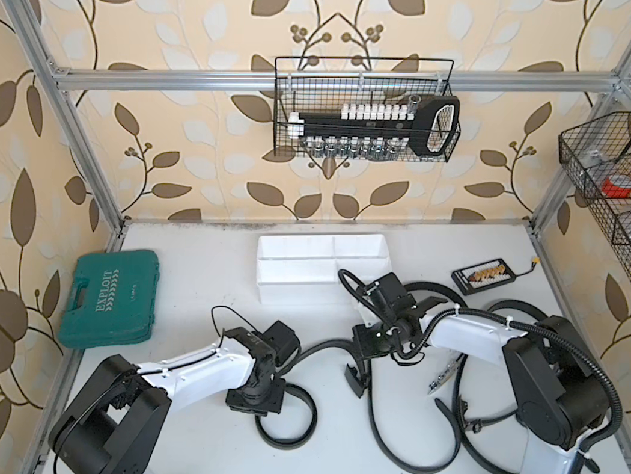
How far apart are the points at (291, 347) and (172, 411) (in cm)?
28.2
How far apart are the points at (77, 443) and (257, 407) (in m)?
0.372
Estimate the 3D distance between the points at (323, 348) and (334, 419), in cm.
15.7
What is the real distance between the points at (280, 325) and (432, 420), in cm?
38.7
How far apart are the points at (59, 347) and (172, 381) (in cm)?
64.7
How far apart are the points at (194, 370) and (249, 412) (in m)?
0.295
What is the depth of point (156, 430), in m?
0.470
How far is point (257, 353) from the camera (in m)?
0.640
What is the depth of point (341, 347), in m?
0.981
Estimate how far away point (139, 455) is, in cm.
46.4
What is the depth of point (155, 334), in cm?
102.7
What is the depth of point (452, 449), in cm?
84.8
